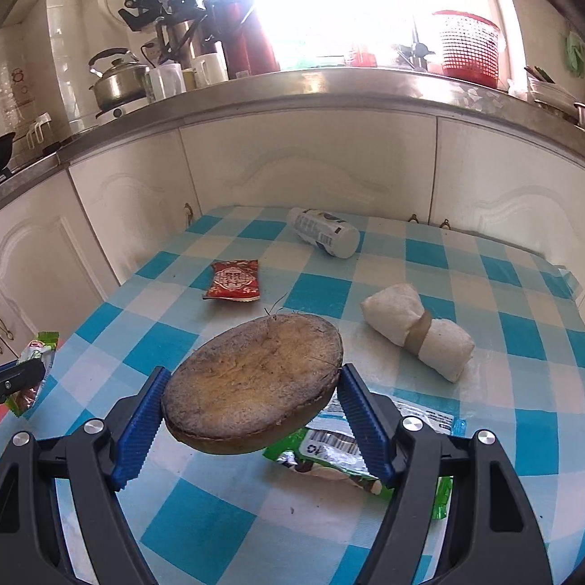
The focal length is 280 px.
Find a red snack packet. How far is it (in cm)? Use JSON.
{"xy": [233, 277], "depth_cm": 27.5}
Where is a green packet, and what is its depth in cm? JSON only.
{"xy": [43, 346], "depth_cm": 17.8}
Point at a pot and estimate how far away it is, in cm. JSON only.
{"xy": [121, 84], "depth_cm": 57.3}
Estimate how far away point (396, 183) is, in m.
0.334
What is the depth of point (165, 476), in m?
0.148
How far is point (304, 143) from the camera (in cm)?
35.0
